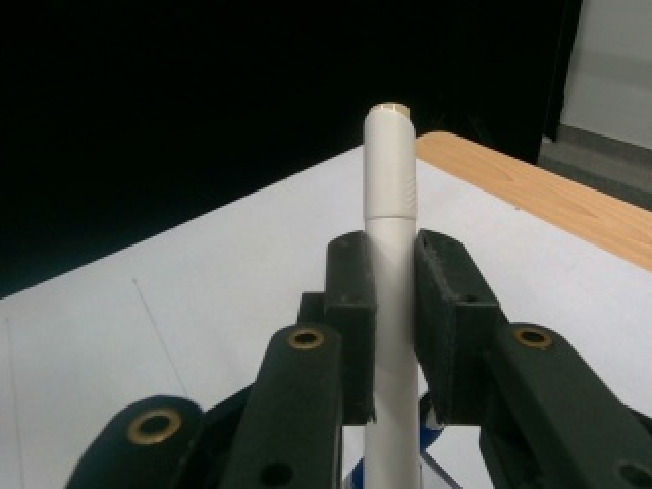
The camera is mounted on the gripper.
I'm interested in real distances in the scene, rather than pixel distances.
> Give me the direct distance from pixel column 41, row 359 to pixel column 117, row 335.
5.2 cm
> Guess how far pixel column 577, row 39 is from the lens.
134.1 cm
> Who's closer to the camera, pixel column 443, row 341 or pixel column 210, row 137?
pixel column 443, row 341
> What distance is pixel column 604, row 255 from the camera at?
31.1 cm
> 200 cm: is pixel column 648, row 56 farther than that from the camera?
no
